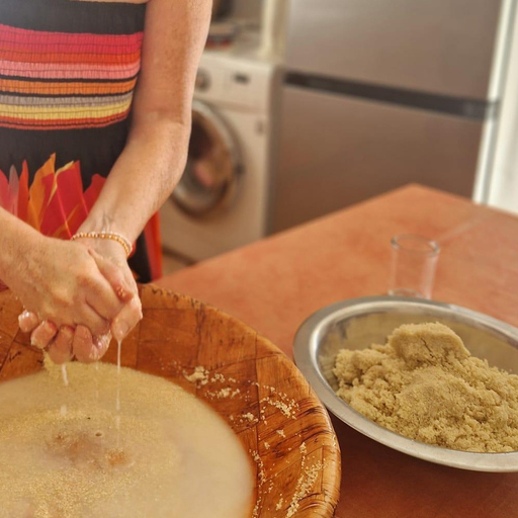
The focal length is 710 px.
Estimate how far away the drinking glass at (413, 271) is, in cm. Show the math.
Endpoints: (413, 234), (413, 297)
True size ≈ 10.0 cm
Size in the image = 297 − 234 = 63 px
Distance = focal length × true size ÷ size in the image = 710 × 10.0 ÷ 63 = 112.7 cm
